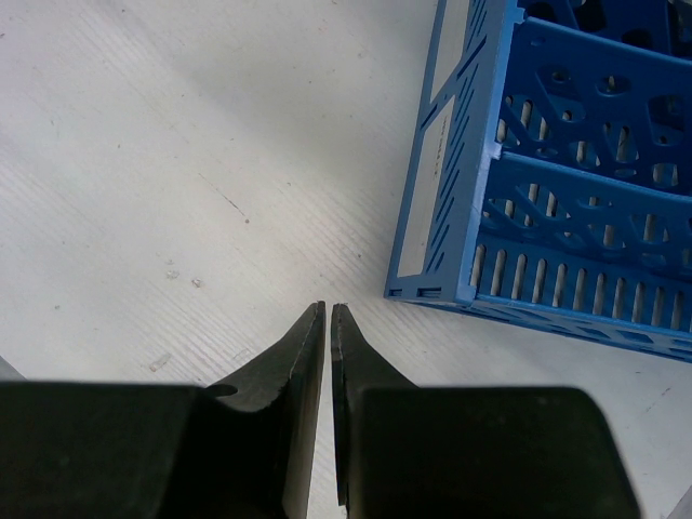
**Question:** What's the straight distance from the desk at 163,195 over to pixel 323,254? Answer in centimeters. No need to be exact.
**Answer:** 10 centimeters

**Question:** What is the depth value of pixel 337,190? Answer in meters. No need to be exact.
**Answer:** 0.27 meters

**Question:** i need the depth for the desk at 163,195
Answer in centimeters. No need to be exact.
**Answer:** 26 centimeters

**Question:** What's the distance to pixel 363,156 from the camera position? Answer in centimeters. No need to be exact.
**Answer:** 27 centimeters

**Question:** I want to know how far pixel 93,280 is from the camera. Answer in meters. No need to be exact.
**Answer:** 0.25 meters

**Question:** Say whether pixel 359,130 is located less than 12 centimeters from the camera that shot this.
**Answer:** nope

